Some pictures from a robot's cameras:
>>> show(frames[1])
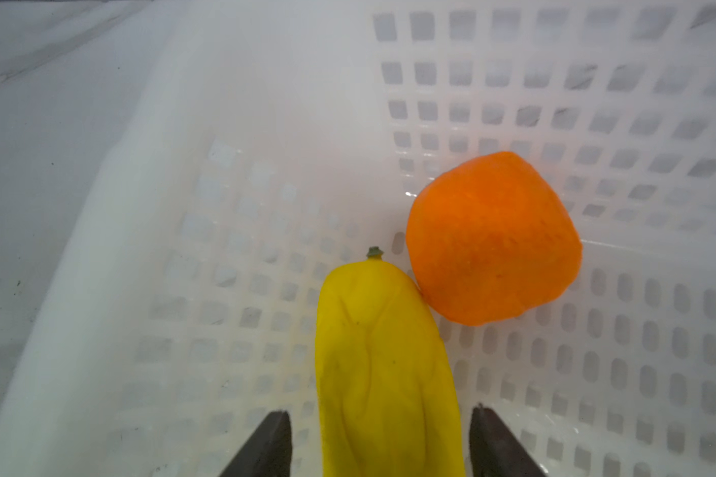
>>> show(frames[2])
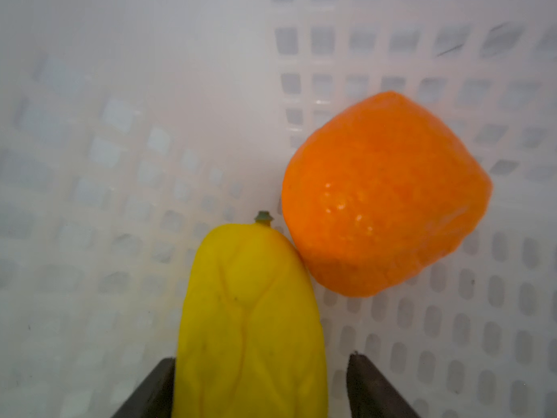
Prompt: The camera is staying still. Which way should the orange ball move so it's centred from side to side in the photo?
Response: left

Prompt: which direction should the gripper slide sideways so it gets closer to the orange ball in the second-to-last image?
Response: right

